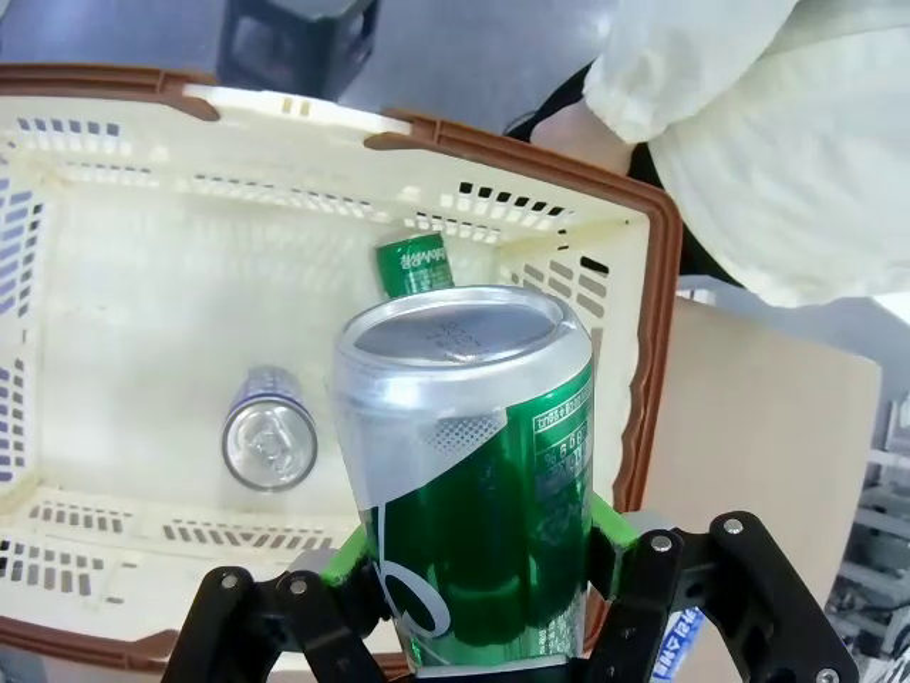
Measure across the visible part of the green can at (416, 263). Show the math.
Actual size ≈ 5.0 cm
Edge pixels: (378, 272), (446, 257)
Size in pixels = √((446 − 378)² + (272 − 257)²) = 70 px
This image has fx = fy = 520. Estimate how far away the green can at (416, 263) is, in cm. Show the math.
Depth = focal length × actual size ÷ size in pixels = 520 × 5.0 ÷ 70 = 37.1 cm
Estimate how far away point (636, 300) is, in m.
0.257
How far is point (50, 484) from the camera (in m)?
0.308
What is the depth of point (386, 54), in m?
1.126
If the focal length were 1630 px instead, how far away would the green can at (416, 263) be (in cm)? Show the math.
Depth = focal length × actual size ÷ size in pixels = 1630 × 5.0 ÷ 70 = 116.4 cm
